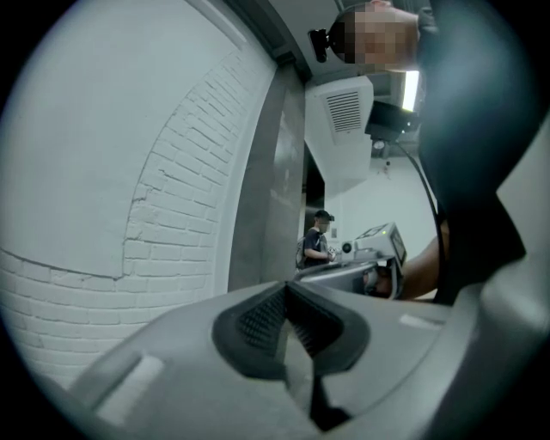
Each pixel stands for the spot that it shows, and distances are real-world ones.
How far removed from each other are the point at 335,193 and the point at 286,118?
2.71m

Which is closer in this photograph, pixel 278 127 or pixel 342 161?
pixel 278 127

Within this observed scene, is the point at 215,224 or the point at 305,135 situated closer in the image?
the point at 215,224

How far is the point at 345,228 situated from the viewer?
9.315ft

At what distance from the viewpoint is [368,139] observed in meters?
1.61

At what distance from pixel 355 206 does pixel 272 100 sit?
285.9cm

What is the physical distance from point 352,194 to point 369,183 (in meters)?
0.53

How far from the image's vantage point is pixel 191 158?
471 mm

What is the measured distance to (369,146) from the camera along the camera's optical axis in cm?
175.5

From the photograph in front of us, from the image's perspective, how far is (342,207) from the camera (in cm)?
296.5

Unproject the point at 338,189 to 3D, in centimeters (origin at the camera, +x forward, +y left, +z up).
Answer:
(308.1, -151.4, 72.7)

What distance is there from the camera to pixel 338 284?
11.9 centimetres

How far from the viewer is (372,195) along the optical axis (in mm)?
2722

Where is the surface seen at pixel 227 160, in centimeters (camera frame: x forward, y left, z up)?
(64.0, 27.6, 31.3)

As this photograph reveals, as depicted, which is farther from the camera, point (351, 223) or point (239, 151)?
point (351, 223)

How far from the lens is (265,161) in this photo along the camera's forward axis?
65.9 cm

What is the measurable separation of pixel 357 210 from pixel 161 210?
10.977 ft

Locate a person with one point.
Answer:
(318,241)
